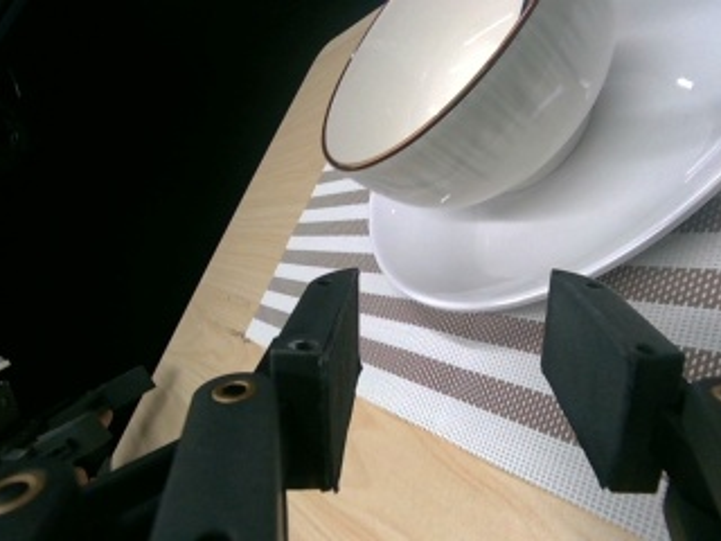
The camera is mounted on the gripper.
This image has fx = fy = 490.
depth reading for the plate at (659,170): 139 millimetres.
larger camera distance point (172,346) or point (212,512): Point (172,346).
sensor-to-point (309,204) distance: 384 millimetres.
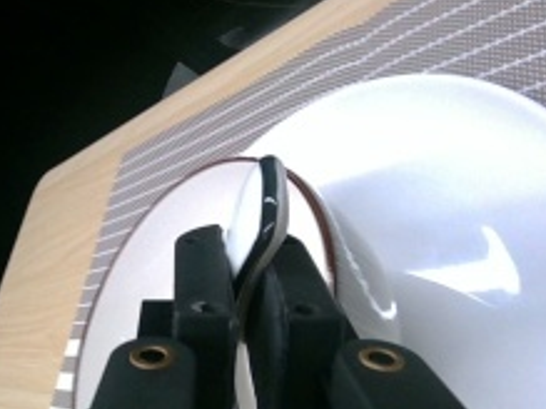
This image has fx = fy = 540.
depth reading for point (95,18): 1306 millimetres.
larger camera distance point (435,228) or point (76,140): Point (76,140).
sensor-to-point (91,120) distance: 1279 millimetres.
